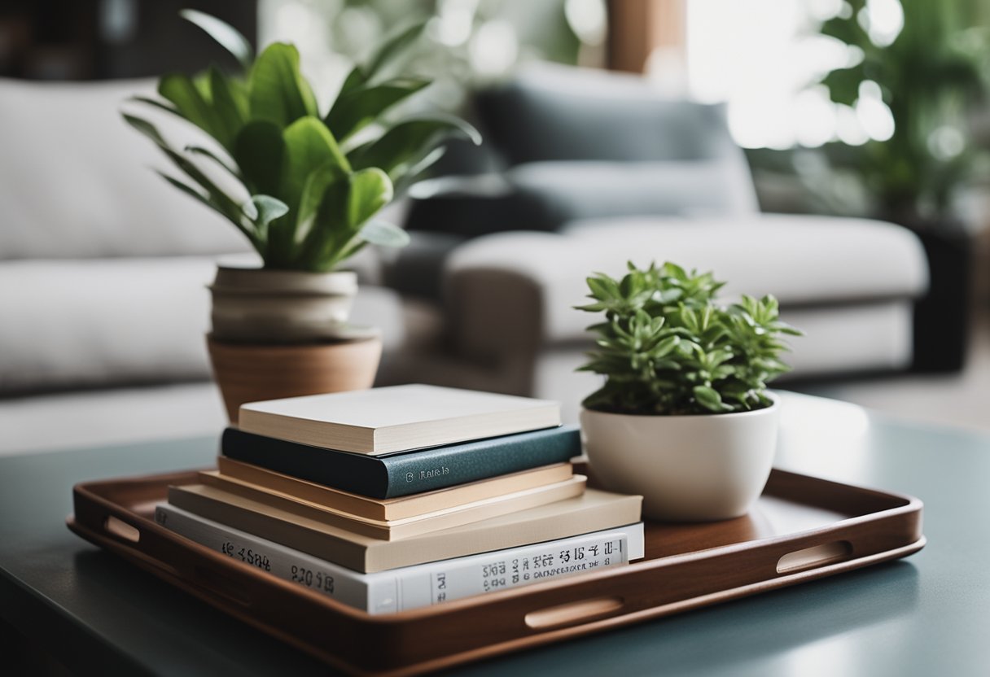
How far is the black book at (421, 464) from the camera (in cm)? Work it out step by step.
Opposite edges: (220, 453), (580, 453)
Actual size ≈ 19.6 cm
Size in the image = 580 − 220 = 360 px
Focal length ≈ 1040 px
Distance = focal length × actual size ÷ size in the image = 1040 × 19.6 ÷ 360 = 56.6 cm
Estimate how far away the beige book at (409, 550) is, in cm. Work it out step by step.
Opposite edges: (167, 502), (638, 511)
Actual size ≈ 25.0 cm
Size in the image = √((638 − 167)² + (511 − 502)²) = 471 px
Distance = focal length × actual size ÷ size in the image = 1040 × 25.0 ÷ 471 = 55.2 cm
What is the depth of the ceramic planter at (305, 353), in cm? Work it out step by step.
Opposite edges: (206, 343), (381, 343)
Actual size ≈ 14.4 cm
Size in the image = 381 − 206 = 175 px
Distance = focal length × actual size ÷ size in the image = 1040 × 14.4 ÷ 175 = 85.6 cm
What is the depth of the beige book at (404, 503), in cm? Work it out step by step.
Opposite edges: (218, 470), (572, 477)
Actual size ≈ 19.2 cm
Size in the image = √((572 − 218)² + (477 − 470)²) = 354 px
Distance = focal length × actual size ÷ size in the image = 1040 × 19.2 ÷ 354 = 56.4 cm
